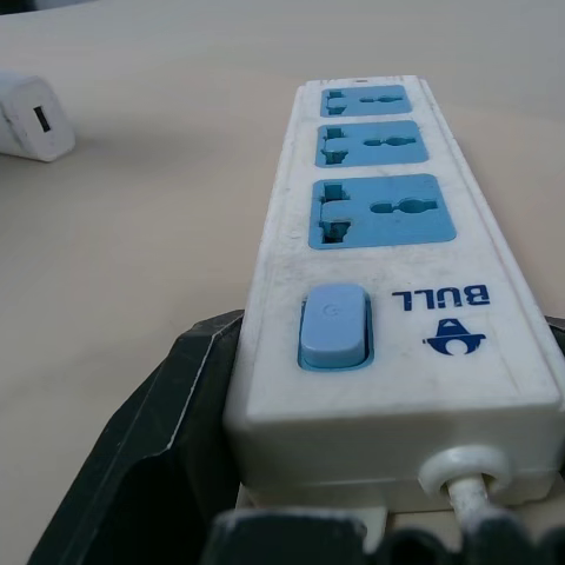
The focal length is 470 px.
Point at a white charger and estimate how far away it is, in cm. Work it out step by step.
Location: (24, 123)
Edge pixels: (28, 75), (28, 158)
Apparent size = 158 - 75 = 83 px
Real size ≈ 3.8 cm
Distance = focal length * real size / apparent size = 470 * 3.8 / 83 = 21.5 cm
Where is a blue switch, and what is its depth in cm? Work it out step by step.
Location: (336, 312)
Edge pixels: (301, 326), (366, 326)
Apparent size = 366 - 301 = 65 px
Real size ≈ 1.1 cm
Distance = focal length * real size / apparent size = 470 * 1.1 / 65 = 8.0 cm
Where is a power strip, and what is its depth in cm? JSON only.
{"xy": [400, 367], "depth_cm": 7.4}
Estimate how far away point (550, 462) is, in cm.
7.5
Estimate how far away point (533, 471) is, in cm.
7.7
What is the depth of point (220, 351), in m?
0.075
